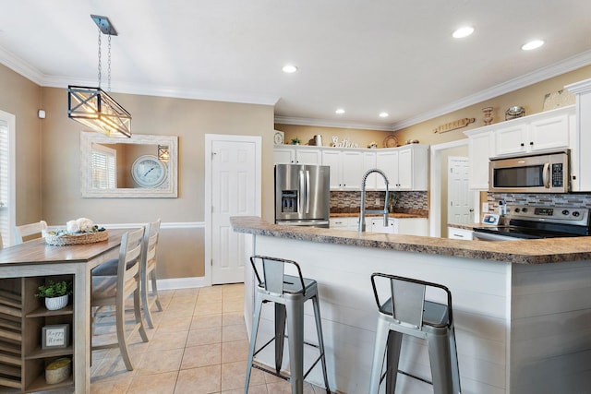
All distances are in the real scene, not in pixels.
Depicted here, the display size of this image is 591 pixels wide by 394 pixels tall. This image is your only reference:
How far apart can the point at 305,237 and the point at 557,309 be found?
129cm

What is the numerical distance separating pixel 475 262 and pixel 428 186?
380 centimetres

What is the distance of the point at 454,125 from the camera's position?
414 centimetres

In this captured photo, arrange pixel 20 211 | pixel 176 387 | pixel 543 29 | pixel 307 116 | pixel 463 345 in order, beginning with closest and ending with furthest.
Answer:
1. pixel 463 345
2. pixel 176 387
3. pixel 543 29
4. pixel 20 211
5. pixel 307 116

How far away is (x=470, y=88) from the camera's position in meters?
3.54

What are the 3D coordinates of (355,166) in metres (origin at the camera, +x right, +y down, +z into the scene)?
(1.13, -0.57, 5.14)

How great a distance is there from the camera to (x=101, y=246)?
6.75 feet

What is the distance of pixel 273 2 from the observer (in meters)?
1.94

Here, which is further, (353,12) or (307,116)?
(307,116)

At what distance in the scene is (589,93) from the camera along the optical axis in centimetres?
235

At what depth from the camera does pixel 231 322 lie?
2.77 meters

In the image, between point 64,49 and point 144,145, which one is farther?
point 144,145

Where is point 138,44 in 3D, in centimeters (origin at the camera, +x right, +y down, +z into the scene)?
(-143, -139, 252)

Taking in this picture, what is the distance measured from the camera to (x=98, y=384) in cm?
187

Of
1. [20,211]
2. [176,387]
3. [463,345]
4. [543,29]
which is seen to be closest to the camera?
[463,345]

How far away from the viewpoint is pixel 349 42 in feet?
8.12

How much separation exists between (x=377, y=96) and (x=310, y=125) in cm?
157

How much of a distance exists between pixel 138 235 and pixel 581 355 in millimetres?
2801

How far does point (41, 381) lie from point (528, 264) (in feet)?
9.13

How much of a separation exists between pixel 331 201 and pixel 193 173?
2.67m

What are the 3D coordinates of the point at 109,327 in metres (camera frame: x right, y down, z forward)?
(-1.77, 1.24, 2.61)

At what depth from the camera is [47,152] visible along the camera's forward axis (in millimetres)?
3291

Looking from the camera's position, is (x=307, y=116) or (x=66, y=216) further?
(x=307, y=116)
